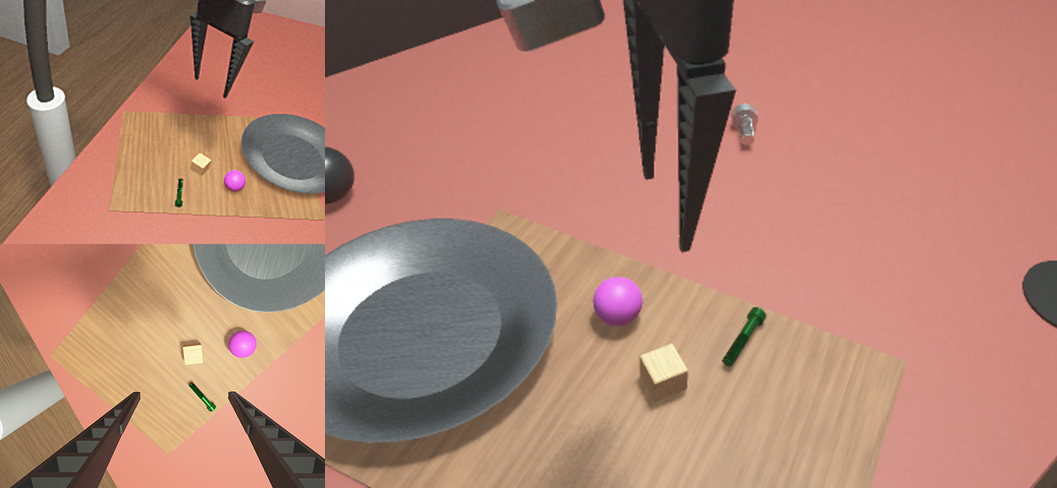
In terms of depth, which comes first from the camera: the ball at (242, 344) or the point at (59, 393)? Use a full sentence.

Comparing the ball at (242, 344) with the point at (59, 393), the nearer to the camera is the ball at (242, 344).

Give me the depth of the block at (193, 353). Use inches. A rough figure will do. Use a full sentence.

In camera coordinates, the block at (193, 353) has a depth of 12 in.

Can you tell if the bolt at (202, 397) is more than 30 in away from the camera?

no

